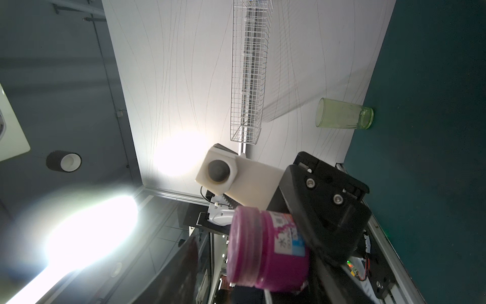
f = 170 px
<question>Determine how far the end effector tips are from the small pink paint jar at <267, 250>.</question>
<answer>Roughly 2 cm.</answer>
